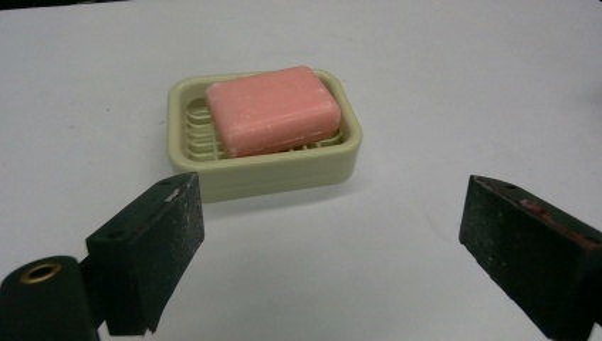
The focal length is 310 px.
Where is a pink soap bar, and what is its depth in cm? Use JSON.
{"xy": [274, 110], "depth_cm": 18.7}
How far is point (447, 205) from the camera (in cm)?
21.3
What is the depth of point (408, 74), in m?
0.296
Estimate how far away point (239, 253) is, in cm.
18.0
